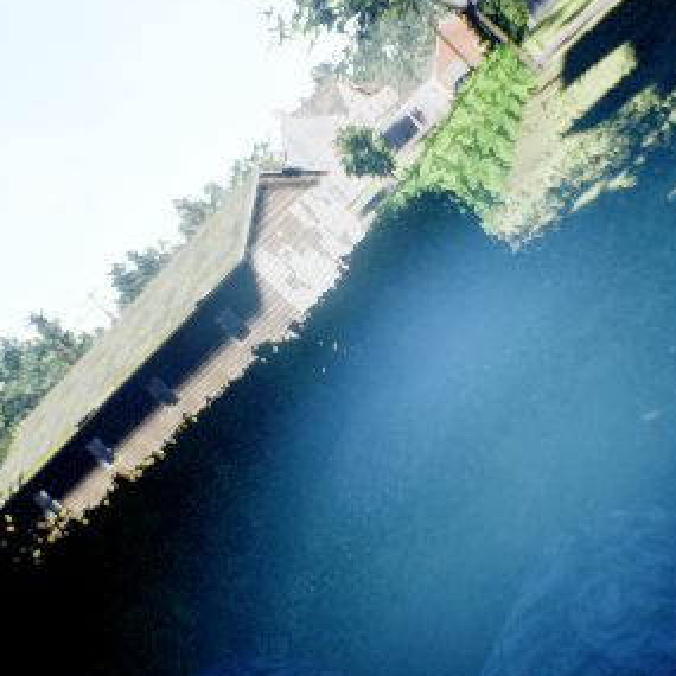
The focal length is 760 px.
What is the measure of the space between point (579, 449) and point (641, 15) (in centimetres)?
2340

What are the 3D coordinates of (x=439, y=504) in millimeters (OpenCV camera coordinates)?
(1280, 2030, 9516)

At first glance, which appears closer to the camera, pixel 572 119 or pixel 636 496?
pixel 636 496

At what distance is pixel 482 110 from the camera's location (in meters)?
26.8

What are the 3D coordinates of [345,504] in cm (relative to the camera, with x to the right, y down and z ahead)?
(14, 260, 1228)

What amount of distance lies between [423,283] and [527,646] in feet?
37.5

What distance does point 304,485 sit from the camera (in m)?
14.1

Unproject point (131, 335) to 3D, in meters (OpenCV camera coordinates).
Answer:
(-9.06, -0.21, 34.02)

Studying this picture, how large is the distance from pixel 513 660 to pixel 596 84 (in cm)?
2403

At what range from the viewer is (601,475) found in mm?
7175

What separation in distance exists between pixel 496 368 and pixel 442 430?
1.26 metres

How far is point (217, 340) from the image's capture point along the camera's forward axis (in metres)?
30.9

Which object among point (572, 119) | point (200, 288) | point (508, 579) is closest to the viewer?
point (508, 579)

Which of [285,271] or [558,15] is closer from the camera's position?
[285,271]

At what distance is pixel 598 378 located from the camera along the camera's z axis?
28.3 ft

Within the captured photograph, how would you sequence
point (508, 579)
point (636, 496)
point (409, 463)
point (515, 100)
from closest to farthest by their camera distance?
point (636, 496) → point (508, 579) → point (409, 463) → point (515, 100)

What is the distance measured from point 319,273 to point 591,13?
110 ft

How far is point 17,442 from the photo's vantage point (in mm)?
41444

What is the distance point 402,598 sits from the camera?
8.46 meters

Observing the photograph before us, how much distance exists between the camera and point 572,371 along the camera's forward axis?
361 inches

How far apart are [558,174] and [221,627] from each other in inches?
497

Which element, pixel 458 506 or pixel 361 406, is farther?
pixel 361 406

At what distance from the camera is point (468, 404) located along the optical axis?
36.5ft
